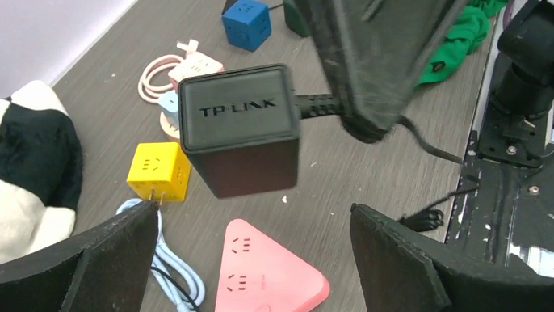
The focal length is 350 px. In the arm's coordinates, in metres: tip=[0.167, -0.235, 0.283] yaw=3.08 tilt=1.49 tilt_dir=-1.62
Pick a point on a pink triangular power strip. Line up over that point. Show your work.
Pink triangular power strip: at (272, 287)
Spot straight below the gripper: (253, 210)
Offset right in the picture ≈ -0.023 m (measured in the arm's xy plane; from this camera angle, the point appears right of the landing spot)
Offset up in the picture ≈ 0.035 m (measured in the arm's xy plane; from this camera angle, the point appears below the landing spot)
Picture right, in the arm's axes = (cos(yaw), sin(yaw)) = (cos(3.08), sin(3.08)) = (-0.998, 0.062)
Picture up, in the arm's axes = (-sin(yaw), cos(yaw)) = (-0.062, -0.998)
Move = offset right × picture right + offset up × picture up = -0.023 × (-0.998, 0.062) + 0.035 × (-0.062, -0.998) = (0.021, -0.036) m
Goal = tip + move = (0.167, -0.235) + (0.021, -0.036) = (0.188, -0.271) m
Distance to move = √(0.021² + (-0.036)²) = 0.042 m
Already lined up (within 0.02 m)? 0.042 ≥ 0.02, so no
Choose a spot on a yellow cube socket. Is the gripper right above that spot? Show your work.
Yellow cube socket: at (157, 178)
Spot straight below the gripper: (253, 210)
Offset right in the picture ≈ -0.159 m
Offset up in the picture ≈ 0.167 m
Picture right, in the arm's axes = (cos(yaw), sin(yaw)) = (cos(3.08), sin(3.08)) = (-0.998, 0.062)
Picture up, in the arm's axes = (-sin(yaw), cos(yaw)) = (-0.062, -0.998)
Move = offset right × picture right + offset up × picture up = -0.159 × (-0.998, 0.062) + 0.167 × (-0.062, -0.998) = (0.148, -0.177) m
Goal = tip + move = (0.167, -0.235) + (0.148, -0.177) = (0.315, -0.412) m
Distance to move = √(0.148² + (-0.177)²) = 0.231 m
Lined up (within 0.02 m)? 0.231 ≥ 0.02, so no
